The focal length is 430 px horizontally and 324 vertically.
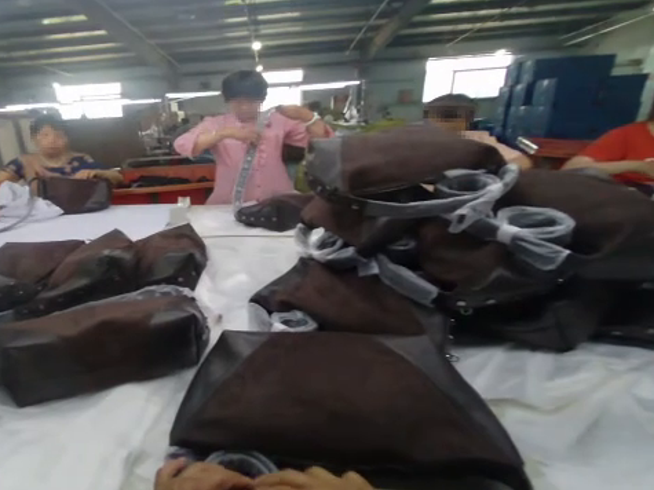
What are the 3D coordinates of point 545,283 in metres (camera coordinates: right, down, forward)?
(0.298, 0.071, 0.745)

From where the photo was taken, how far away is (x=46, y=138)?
169.3 cm

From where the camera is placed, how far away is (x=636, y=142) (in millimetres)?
2084

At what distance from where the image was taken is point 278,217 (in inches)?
53.78

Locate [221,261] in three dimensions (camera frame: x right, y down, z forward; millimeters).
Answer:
(-264, 57, 1040)

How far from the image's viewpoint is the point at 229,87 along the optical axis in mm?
1562

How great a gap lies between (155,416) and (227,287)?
1.303 feet

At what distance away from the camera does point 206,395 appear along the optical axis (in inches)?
20.09

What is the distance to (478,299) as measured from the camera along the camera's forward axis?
729 millimetres

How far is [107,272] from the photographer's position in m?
0.749

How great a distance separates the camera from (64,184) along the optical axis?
1595 mm

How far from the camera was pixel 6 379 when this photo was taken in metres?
0.496

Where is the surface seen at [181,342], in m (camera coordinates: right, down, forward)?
(-0.215, 0.192, 0.610)
